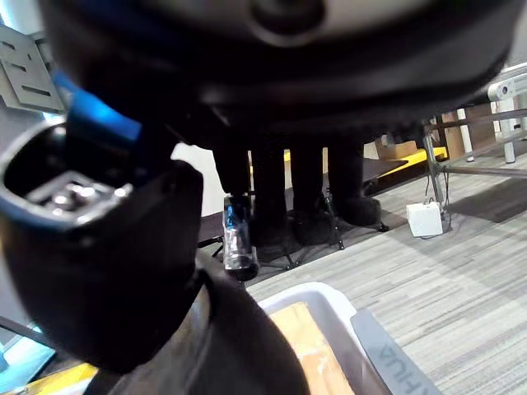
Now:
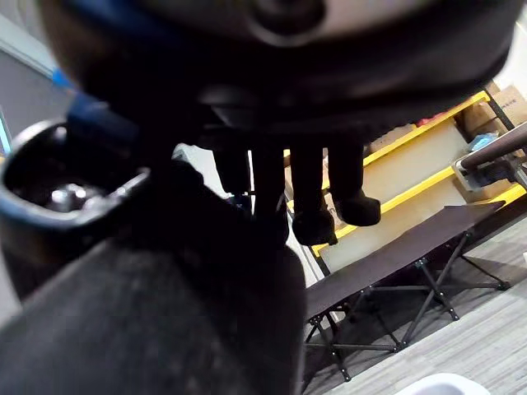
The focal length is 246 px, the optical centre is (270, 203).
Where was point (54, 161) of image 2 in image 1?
on the gripper
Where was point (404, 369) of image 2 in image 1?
[291, 283]
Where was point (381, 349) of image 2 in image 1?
[277, 266]
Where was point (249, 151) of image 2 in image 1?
on the gripper
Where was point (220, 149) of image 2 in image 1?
on the gripper
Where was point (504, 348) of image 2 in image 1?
[369, 274]
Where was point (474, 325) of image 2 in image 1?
[353, 255]
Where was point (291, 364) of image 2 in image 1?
moved
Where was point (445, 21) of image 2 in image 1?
on the gripper
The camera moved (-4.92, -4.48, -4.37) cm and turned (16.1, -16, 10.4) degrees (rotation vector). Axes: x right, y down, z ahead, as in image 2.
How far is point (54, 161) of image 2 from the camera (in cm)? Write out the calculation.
Match in image 1: it moves with the camera, so can't triangulate
Depth by eye: about 5.2 cm
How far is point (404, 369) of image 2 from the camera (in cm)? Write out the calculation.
Match in image 1: (291, 283)
Lens distortion: small
Corrected for the turn = (291, 283) rotated by (-16.1, 16, -10.4) degrees = (399, 367)
Parallax in x = 399 - 404 = -5 px, too small to triangulate
Depth by eye: about 119.1 cm
